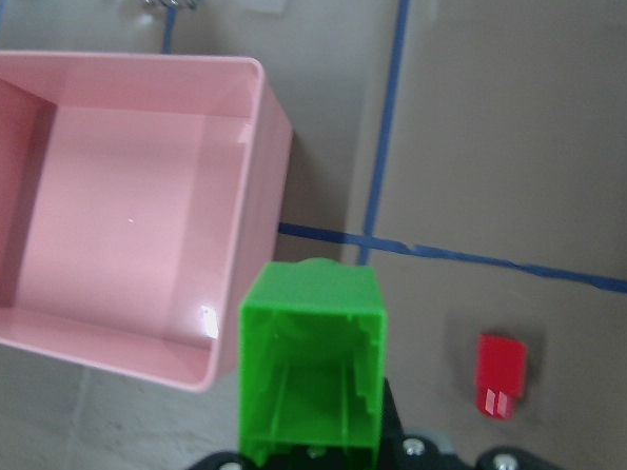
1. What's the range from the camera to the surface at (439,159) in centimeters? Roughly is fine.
42 cm
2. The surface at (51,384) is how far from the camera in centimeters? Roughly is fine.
49 cm
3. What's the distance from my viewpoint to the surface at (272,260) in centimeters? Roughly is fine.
45 cm
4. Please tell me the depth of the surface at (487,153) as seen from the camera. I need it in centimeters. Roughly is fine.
41 cm
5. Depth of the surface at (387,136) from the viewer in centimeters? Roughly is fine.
44 cm
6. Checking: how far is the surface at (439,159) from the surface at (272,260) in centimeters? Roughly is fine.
17 cm
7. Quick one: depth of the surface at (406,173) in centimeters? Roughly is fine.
43 cm
